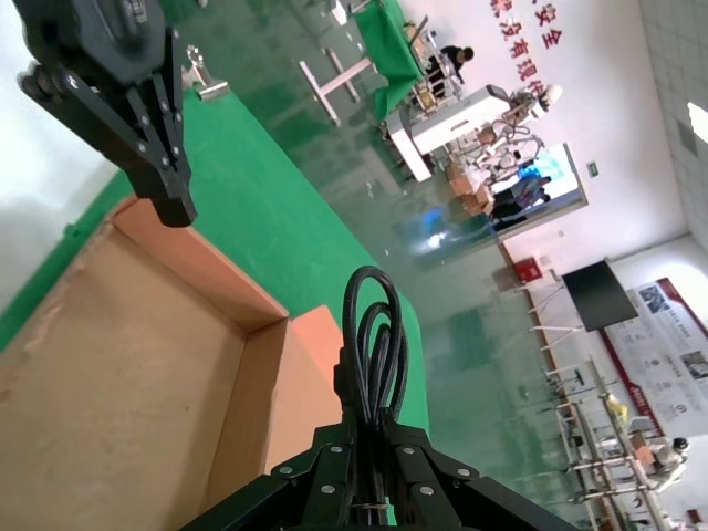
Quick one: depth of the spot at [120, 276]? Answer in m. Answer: 0.35 m.
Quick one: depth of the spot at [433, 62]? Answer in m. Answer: 5.22 m.
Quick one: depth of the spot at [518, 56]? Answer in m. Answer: 5.27 m.
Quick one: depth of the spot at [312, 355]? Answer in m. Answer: 0.48 m.
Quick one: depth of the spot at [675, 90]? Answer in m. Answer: 4.95 m.
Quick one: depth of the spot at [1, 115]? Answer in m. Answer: 0.34 m.
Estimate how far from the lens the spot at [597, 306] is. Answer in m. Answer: 5.45 m.
